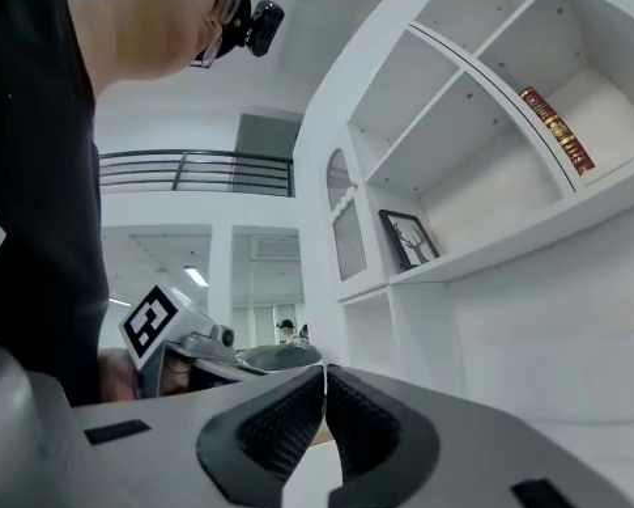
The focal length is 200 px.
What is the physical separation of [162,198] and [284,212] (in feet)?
4.759

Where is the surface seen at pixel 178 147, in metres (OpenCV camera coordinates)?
(-2.064, -1.596, 2.445)

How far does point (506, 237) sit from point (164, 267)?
4420 mm

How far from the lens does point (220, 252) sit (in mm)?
1965

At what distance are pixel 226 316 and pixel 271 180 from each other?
191.3cm

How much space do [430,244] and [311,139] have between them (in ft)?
6.251

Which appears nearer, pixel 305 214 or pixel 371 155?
pixel 371 155

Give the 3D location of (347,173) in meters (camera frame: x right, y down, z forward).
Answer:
(0.109, -0.299, 0.702)

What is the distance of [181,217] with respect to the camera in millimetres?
1945

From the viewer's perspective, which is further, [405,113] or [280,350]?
[280,350]

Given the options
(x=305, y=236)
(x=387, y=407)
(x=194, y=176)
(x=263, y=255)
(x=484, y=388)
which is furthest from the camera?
(x=263, y=255)

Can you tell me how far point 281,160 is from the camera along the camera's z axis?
2.868 metres

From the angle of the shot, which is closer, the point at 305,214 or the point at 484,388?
the point at 484,388

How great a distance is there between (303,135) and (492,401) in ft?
9.304

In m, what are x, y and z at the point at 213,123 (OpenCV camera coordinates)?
(-1.733, -2.178, 2.806)

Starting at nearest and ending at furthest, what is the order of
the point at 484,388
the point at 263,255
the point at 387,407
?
1. the point at 387,407
2. the point at 484,388
3. the point at 263,255

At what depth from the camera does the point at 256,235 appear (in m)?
2.617

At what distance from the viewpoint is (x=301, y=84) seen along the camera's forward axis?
2935 millimetres

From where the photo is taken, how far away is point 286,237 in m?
2.745

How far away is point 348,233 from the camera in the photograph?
2.213 feet

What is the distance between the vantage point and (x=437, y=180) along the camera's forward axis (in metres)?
0.573

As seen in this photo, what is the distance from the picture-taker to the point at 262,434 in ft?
0.188

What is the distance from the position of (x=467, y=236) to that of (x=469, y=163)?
0.225m
